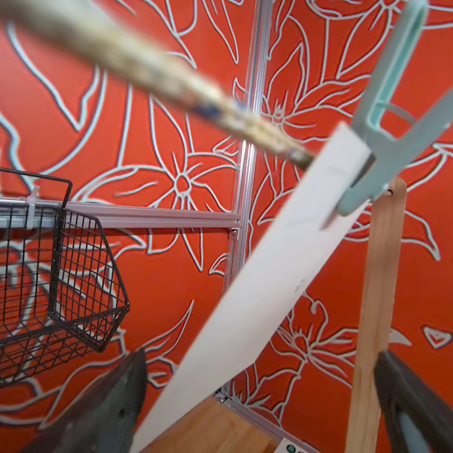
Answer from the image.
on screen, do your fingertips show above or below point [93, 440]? above
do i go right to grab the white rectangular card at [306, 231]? yes
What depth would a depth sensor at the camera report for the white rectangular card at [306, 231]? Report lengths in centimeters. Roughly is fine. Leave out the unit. 8
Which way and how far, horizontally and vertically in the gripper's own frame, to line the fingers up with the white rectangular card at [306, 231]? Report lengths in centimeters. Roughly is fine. 1 right, then 5 up
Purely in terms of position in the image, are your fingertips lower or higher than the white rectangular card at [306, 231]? lower
